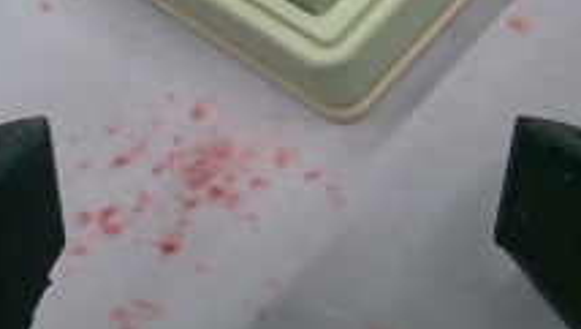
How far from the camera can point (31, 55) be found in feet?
0.603

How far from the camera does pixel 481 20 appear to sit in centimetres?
13.7

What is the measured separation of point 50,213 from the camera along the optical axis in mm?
96

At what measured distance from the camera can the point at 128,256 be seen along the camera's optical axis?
0.449ft

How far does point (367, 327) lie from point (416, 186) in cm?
3.1

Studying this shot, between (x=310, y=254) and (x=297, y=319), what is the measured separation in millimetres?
14

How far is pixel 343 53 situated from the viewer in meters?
0.120

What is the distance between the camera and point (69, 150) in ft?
0.522

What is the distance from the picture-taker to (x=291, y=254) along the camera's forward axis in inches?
4.91

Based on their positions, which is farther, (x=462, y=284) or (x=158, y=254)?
(x=158, y=254)

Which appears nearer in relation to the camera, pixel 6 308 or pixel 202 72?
pixel 6 308

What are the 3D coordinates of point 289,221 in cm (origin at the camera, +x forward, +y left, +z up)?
(12.8, 0.0, -1.3)

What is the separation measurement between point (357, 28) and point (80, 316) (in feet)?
0.295

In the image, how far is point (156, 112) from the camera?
15.5cm

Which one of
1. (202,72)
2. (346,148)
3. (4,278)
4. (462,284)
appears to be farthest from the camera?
(202,72)

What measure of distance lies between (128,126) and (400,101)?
2.82 inches

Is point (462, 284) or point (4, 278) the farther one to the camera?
point (462, 284)

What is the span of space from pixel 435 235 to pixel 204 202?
5.3 cm

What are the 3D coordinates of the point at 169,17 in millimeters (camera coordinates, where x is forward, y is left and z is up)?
(171, 35, 42)

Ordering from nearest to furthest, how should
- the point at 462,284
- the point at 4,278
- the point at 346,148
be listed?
1. the point at 4,278
2. the point at 462,284
3. the point at 346,148

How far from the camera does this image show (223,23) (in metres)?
0.141

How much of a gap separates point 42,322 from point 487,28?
0.407 ft

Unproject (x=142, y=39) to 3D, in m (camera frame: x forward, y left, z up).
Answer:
(0.171, 0.043, 0.036)
